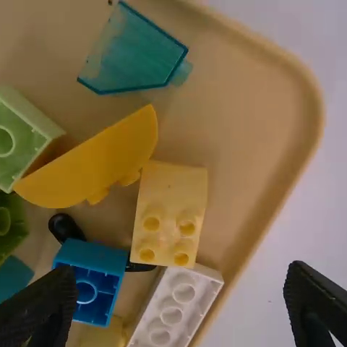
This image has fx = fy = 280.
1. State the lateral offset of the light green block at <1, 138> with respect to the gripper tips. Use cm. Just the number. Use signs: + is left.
7.6
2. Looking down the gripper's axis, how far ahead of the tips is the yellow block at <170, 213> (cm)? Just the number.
4.3
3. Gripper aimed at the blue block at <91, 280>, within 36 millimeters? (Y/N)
N
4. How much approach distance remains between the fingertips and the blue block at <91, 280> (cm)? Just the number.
2.6
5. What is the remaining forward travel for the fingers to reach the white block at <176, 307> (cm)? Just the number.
3.9
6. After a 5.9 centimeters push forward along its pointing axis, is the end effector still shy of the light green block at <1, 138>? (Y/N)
N
